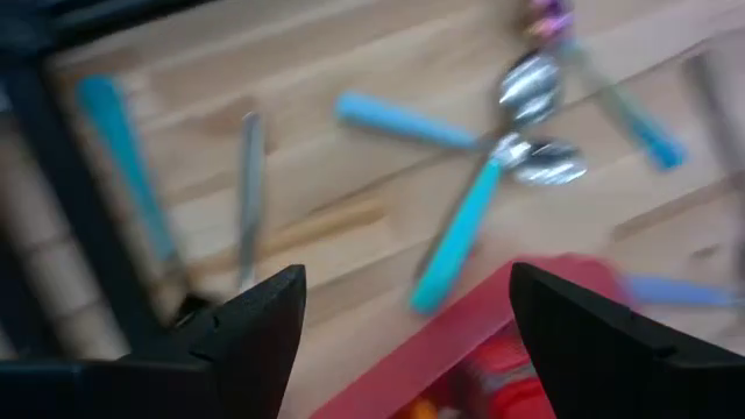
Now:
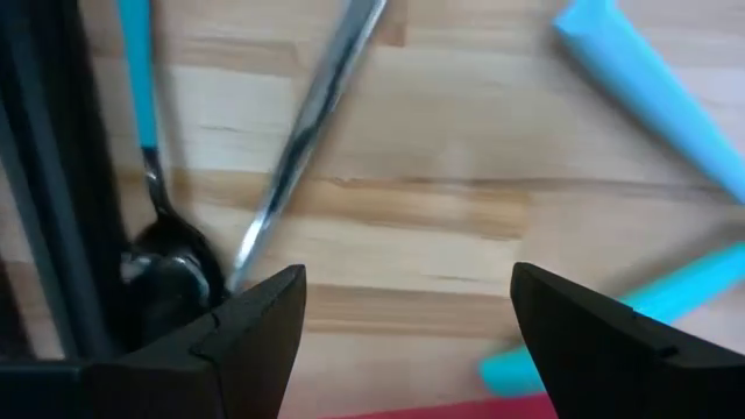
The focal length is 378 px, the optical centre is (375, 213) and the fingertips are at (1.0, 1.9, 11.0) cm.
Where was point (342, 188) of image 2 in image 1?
[279, 232]
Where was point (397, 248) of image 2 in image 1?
[325, 252]
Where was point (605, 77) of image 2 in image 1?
[370, 124]
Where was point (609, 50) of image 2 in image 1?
[363, 113]
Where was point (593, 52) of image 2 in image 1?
[360, 116]
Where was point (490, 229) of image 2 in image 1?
[368, 218]
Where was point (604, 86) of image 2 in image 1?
[374, 128]
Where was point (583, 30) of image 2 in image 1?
[348, 111]
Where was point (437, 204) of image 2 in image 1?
[332, 218]
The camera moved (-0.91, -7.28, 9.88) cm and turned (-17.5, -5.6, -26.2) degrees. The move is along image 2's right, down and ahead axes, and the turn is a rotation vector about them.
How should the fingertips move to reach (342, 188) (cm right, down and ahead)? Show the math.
In image 1: (279, 232)
Lens distortion: small
With the camera's turn undone = (279, 232) rotated by (17.5, 5.6, 26.2) degrees = (341, 81)
Disparity in y = 81 − 188 = -107 px
Pixels from centre = 81 − 213 = -132 px
Depth = (focal length × move down − pixels from centre × move ahead) / disparity = (378 × (-7.28) − (-132) × 9.88) / (-107) = (-2751.84 − (-1304.16)) / (-107) = -1447.68 / (-107) = 13.5 cm
Right of the camera = (x − centre x) × depth / focal length = (342 − 375) × 13.5 / 378 = -1.2 cm
Down from the camera = (y − centre y) × depth / focal length = (188 − 213) × 13.5 / 378 = -0.9 cm
Offset = (right, down, depth) − fingertips = (-1.2, -0.9, 13.5) − (1.0, 1.9, 11.0) = (-2.2, -2.8, 2.5) cm
Would closing now pinch that exact spot? no
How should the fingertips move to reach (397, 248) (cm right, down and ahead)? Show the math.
In image 1: (325, 252)
Lens distortion: small
With the camera's turn undone = (325, 252) rotated by (17.5, 5.6, 26.2) degrees = (375, 121)
Disparity in y = 121 − 248 = -127 px
Pixels from centre = 121 − 213 = -92 px
Depth = (focal length × move down − pixels from centre × move ahead) / disparity = (378 × (-7.28) − (-92) × 9.88) / (-127) = (-2751.84 − (-908.96)) / (-127) = -1842.88 / (-127) = 14.5 cm
Right of the camera = (x − centre x) × depth / focal length = (397 − 375) × 14.5 / 378 = 0.8 cm
Down from the camera = (y − centre y) × depth / focal length = (248 − 213) × 14.5 / 378 = 1.3 cm
Offset = (right, down, depth) − fingertips = (0.8, 1.3, 14.5) − (1.0, 1.9, 11.0) = (-0.2, -0.6, 3.5) cm
Would closing now pinch that exact spot? no
